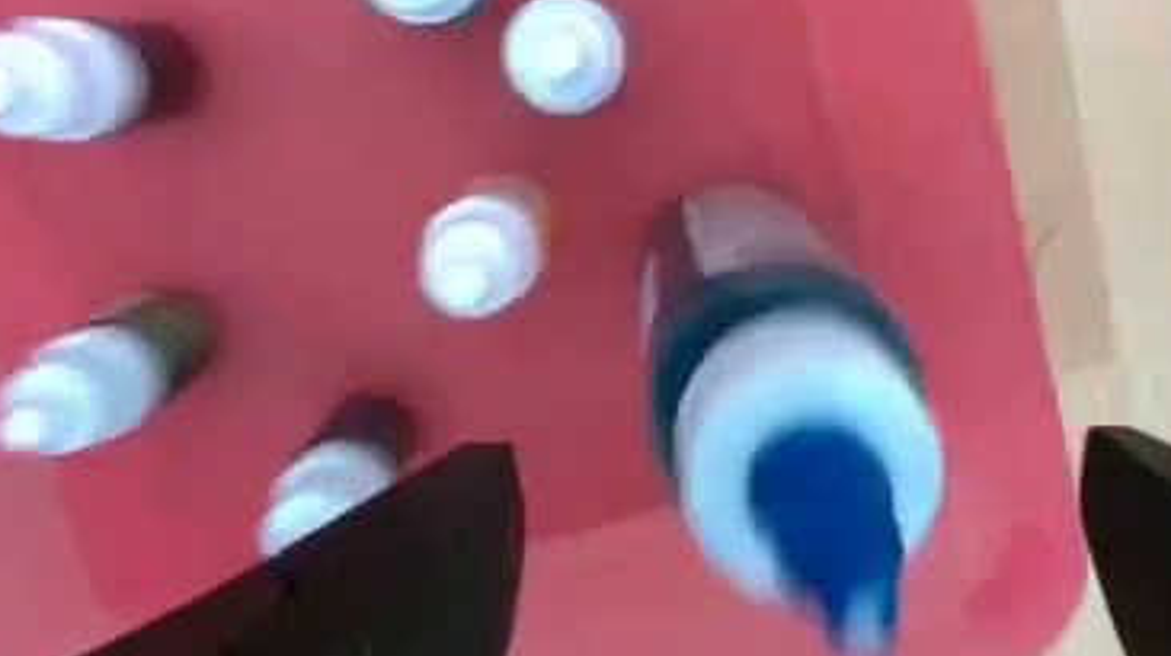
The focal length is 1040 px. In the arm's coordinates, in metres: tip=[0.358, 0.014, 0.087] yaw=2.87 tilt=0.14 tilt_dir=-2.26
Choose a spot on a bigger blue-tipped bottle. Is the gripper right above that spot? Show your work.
Bigger blue-tipped bottle: at (785, 430)
Going straight down, the gripper lands at: (809, 464)
Offset right in the image ≈ -0.003 m
Offset up in the image ≈ 0.004 m
Image right, in the arm's axes = (cos(yaw), sin(yaw)) = (cos(2.87), sin(2.87)) = (-0.963, 0.268)
Image up, in the arm's axes = (-sin(yaw), cos(yaw)) = (-0.268, -0.963)
Move = offset right × image right + offset up × image up = -0.003 × (-0.963, 0.268) + 0.004 × (-0.268, -0.963) = (0.002, -0.005) m
Goal = tip + move = (0.358, 0.014) + (0.002, -0.005) = (0.360, 0.009) m
Distance to move = √(0.002² + (-0.005)²) = 0.005 m
Lined up (within 0.02 m)? 0.005 < 0.02, so yes
